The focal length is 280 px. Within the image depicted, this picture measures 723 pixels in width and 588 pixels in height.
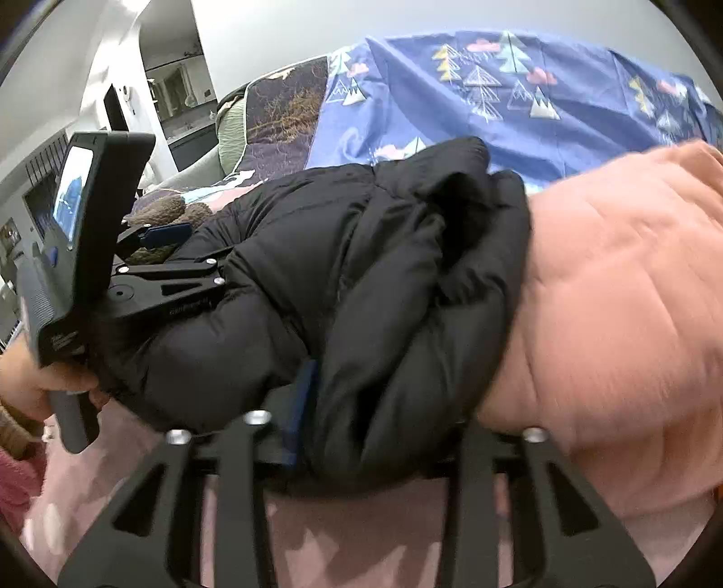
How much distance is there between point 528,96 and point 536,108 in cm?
4.4

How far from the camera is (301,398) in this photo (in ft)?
0.285

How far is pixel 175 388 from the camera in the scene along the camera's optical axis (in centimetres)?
10.0

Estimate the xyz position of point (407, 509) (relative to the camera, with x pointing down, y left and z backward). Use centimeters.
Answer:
(11.7, -2.7, -11.8)

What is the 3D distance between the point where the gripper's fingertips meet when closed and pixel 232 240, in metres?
0.116

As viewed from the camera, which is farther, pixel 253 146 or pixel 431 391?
pixel 253 146

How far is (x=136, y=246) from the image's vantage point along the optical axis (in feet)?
0.460

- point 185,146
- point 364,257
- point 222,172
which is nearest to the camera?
point 364,257

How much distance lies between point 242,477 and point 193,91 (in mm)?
3991

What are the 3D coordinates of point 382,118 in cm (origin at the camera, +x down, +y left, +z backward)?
(-55.2, -7.6, -74.7)

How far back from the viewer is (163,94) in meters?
1.970

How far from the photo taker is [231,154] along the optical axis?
1.143 m

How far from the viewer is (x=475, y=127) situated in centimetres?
60.7

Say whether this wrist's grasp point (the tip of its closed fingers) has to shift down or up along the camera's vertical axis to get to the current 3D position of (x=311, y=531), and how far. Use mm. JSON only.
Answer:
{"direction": "down", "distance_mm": 96}

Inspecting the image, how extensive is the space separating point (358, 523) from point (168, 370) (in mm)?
126

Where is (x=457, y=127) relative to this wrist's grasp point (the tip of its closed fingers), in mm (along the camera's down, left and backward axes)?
(-498, -275, -504)

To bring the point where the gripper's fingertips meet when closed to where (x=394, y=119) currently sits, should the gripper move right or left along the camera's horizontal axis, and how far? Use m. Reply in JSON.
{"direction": "right", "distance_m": 0.112}

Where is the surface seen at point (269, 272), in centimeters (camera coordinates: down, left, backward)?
(-1.0, 3.7, -11.5)

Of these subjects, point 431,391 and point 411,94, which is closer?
point 431,391

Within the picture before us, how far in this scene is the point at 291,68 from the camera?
2.807 ft

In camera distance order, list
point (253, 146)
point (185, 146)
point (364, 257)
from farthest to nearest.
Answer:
point (185, 146) → point (253, 146) → point (364, 257)

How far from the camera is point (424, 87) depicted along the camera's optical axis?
644mm

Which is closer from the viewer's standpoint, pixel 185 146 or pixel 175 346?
pixel 175 346

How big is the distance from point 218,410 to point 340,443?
0.188 feet

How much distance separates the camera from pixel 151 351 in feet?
0.327

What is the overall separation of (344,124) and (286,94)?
1.224 feet

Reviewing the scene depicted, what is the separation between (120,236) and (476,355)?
196 mm
